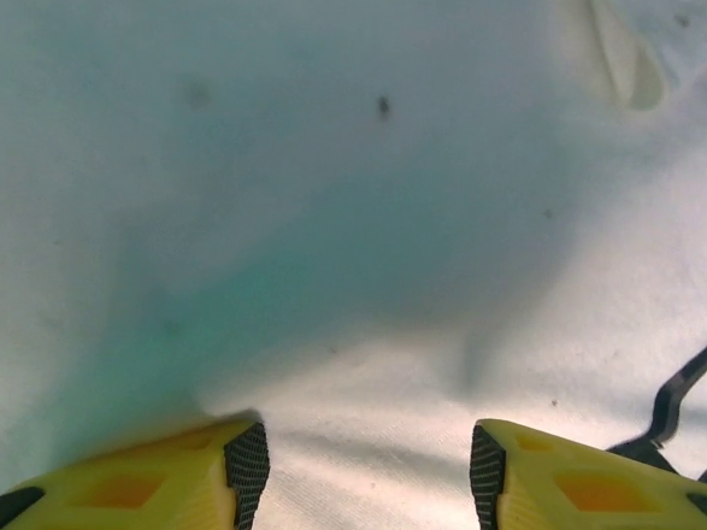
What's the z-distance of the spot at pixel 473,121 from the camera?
~8.2cm
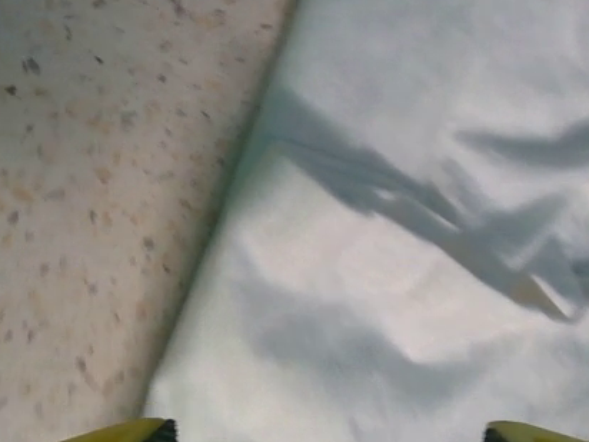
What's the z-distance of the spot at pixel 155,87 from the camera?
~14.0cm
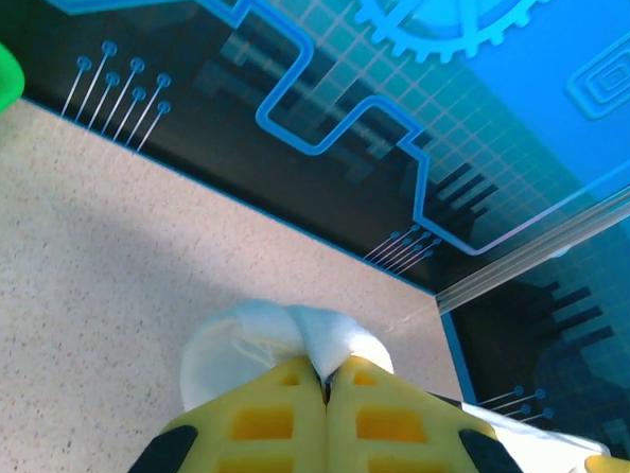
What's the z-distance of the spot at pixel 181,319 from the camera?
~53.0cm
